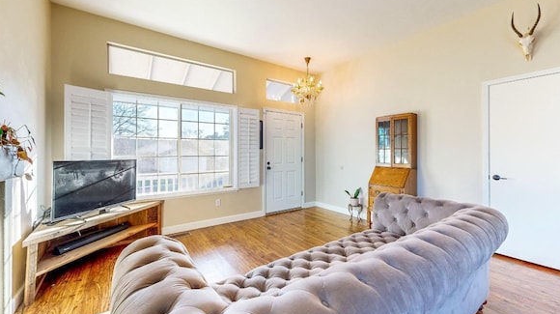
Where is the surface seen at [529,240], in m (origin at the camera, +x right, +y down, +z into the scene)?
(2.83, 0.94, 2.69)

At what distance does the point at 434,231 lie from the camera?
125 cm

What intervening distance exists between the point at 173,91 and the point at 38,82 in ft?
5.01

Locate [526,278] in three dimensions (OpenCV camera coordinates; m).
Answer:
(2.47, 1.21, 2.38)

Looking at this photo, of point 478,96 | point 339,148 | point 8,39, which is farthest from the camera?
point 339,148

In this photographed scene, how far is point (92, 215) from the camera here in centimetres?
277

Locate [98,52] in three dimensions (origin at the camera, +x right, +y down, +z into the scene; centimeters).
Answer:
(-240, -139, 336)

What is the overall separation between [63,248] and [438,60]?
16.7 ft

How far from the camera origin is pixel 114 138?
3561 millimetres

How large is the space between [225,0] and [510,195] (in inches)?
161

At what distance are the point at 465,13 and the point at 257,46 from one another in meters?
3.01

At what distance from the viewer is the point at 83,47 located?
3257 millimetres

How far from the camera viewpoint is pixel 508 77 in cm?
279

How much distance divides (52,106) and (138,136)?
0.97m

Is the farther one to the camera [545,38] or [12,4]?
[545,38]

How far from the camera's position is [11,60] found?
1.95 meters

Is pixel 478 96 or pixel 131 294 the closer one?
pixel 131 294

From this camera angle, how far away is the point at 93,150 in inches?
127

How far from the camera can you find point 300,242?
3.44 meters

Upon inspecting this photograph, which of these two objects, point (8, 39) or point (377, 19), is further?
point (377, 19)

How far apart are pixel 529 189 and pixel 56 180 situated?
500cm

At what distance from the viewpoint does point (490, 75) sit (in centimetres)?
295

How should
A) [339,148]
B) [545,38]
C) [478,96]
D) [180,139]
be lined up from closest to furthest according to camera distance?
[545,38] → [478,96] → [180,139] → [339,148]
